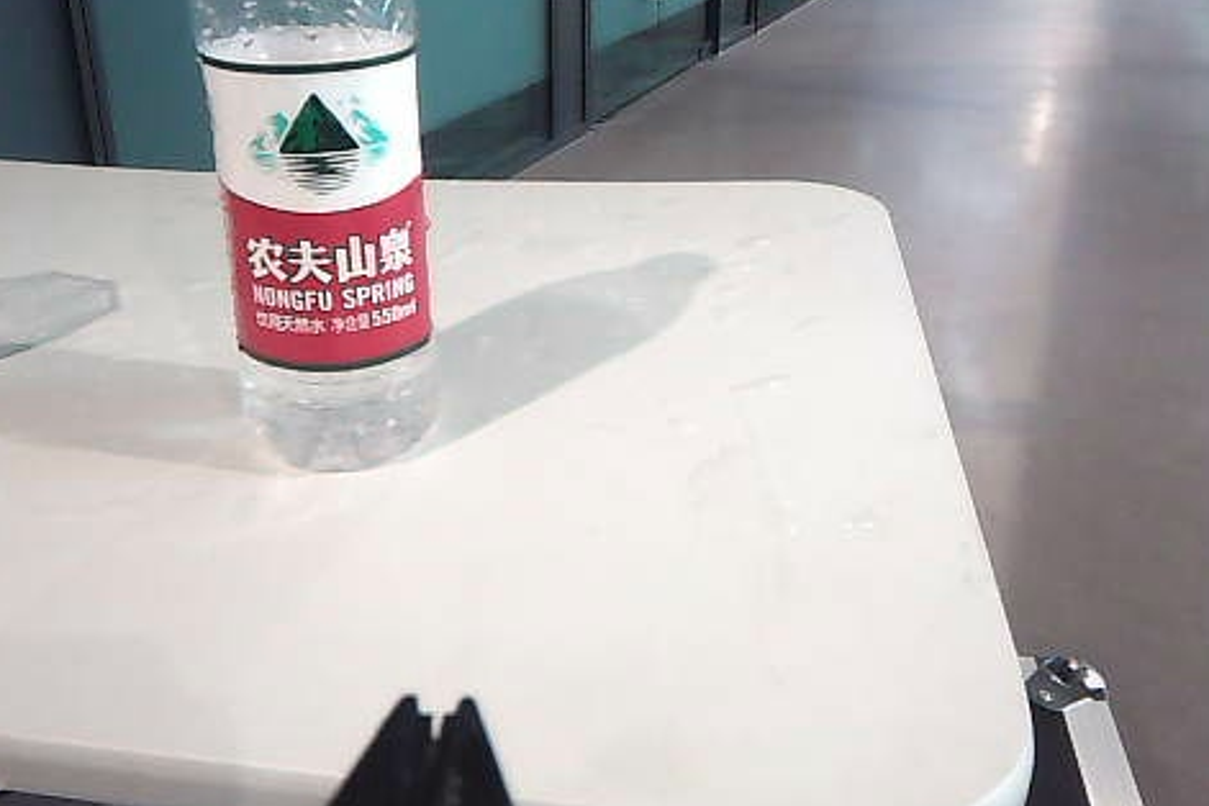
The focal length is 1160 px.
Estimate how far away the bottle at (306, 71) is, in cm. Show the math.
Physical size ≈ 5.8 cm
Endpoints: (205, 81), (415, 62)
Apparent size = √((415 − 205)² + (81 − 62)²) = 211 px
Depth = focal length × physical size / apparent size = 1160 × 5.8 / 211 = 31.9 cm
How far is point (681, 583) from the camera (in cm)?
31.2
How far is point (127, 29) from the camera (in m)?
2.28
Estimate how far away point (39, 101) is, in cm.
208.2
